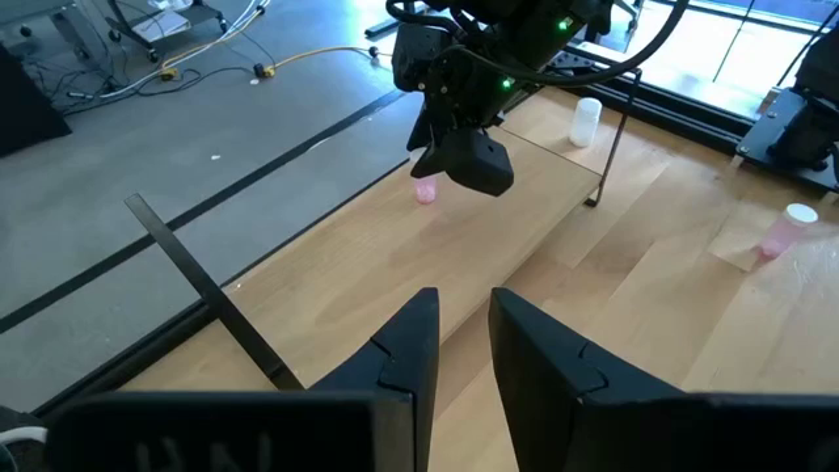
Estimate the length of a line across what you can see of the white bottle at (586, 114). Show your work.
Real span: about 6.6 cm
Edge pixels: (579, 145), (591, 98)
Span in pixels = sqrt((591 - 579)^2 + (145 - 98)^2) = 49 px
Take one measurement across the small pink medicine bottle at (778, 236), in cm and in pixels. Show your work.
Real span: about 6.7 cm
Edge pixels: (761, 254), (809, 207)
Span in pixels = sqrt((809 - 761)^2 + (254 - 207)^2) = 67 px
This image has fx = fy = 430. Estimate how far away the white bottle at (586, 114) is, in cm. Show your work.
Depth = focal length * real span / span in pixels = 430 * 6.6 / 49 = 57.9 cm
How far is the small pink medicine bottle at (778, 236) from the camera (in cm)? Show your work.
Depth = focal length * real span / span in pixels = 430 * 6.7 / 67 = 43.0 cm
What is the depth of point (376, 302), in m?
0.405
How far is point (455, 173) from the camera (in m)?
0.342
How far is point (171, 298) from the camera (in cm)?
155.1
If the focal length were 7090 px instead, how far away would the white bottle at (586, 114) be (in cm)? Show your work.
Depth = focal length * real span / span in pixels = 7090 * 6.6 / 49 = 955.0 cm
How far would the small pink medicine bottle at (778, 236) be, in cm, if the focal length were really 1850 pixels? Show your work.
Depth = focal length * real span / span in pixels = 1850 * 6.7 / 67 = 185.0 cm
